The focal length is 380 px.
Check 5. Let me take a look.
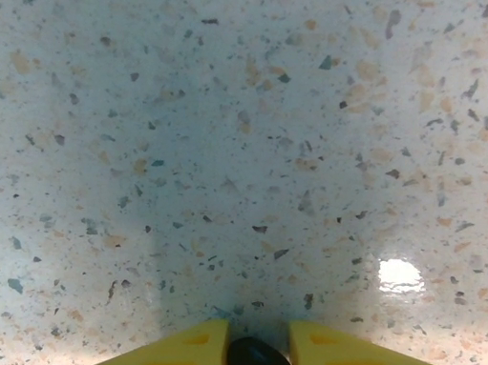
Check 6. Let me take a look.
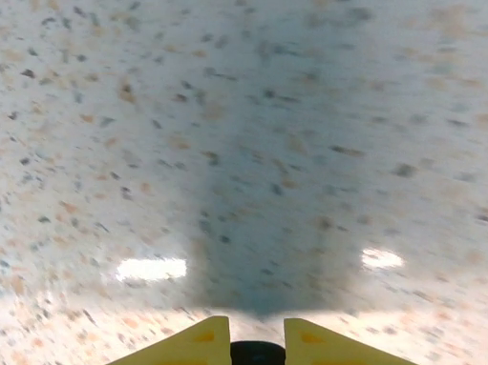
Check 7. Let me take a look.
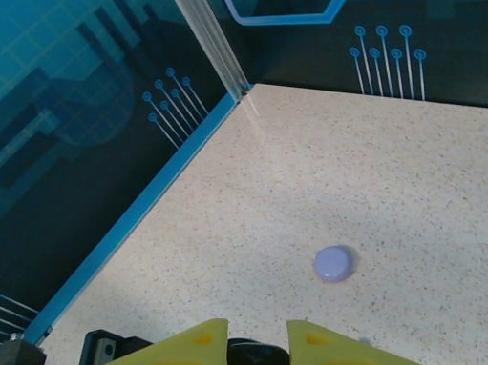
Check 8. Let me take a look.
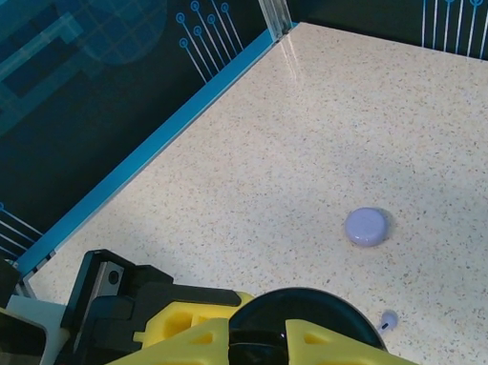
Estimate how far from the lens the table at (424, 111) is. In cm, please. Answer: The distance from the camera to the table at (424, 111) is 52.8 centimetres.
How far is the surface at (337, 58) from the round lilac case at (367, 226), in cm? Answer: A string stretched from the surface at (337, 58) to the round lilac case at (367, 226) would measure 35.7 centimetres.
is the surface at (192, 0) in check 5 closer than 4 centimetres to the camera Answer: No.
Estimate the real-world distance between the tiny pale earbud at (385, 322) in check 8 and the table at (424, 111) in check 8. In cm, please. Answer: Measured point to point, the tiny pale earbud at (385, 322) in check 8 and the table at (424, 111) in check 8 are 31.2 centimetres apart.
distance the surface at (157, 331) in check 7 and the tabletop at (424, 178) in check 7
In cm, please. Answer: The 3D distance between the surface at (157, 331) in check 7 and the tabletop at (424, 178) in check 7 comes to 44.8 centimetres.
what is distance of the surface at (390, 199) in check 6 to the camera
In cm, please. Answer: The estimated depth of the surface at (390, 199) in check 6 from the camera is 9.1 centimetres.
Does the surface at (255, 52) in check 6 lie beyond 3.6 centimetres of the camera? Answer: Yes.
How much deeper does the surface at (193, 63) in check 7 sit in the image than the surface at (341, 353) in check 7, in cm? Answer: Behind the surface at (341, 353) in check 7, at a greater camera distance, sits the surface at (193, 63) in check 7, by 75.1 centimetres.
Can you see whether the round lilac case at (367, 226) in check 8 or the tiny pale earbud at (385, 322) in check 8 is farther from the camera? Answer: Of the two, the round lilac case at (367, 226) in check 8 and the tiny pale earbud at (385, 322) in check 8, the farther is the round lilac case.
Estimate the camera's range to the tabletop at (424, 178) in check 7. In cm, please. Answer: The camera depth at the tabletop at (424, 178) in check 7 is 52.2 centimetres.
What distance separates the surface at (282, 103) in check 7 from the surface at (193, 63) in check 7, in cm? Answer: The vector from the surface at (282, 103) in check 7 to the surface at (193, 63) in check 7 has a length of 21.5 centimetres.
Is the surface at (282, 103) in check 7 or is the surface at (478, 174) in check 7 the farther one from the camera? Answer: As for the surface at (282, 103) in check 7 and the surface at (478, 174) in check 7, the farther away is the surface at (282, 103) in check 7.
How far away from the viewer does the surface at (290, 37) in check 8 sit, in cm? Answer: Looking through the camera, the surface at (290, 37) in check 8 is about 75.7 centimetres away.
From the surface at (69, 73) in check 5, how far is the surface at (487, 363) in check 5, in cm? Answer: The straight-line distance between the surface at (69, 73) in check 5 and the surface at (487, 363) in check 5 is 11.8 centimetres.
